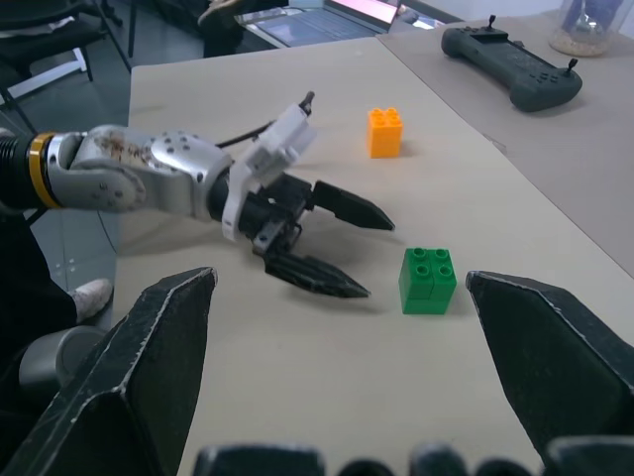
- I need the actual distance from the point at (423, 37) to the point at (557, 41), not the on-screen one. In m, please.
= 0.203
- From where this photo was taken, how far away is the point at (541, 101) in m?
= 0.462
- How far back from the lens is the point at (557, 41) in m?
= 0.611
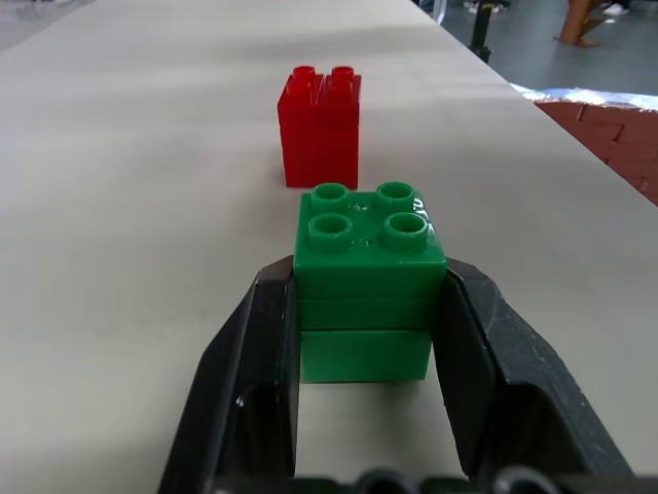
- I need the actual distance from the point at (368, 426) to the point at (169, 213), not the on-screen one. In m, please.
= 0.112
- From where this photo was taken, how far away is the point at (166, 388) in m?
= 0.097
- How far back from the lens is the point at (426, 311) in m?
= 0.089
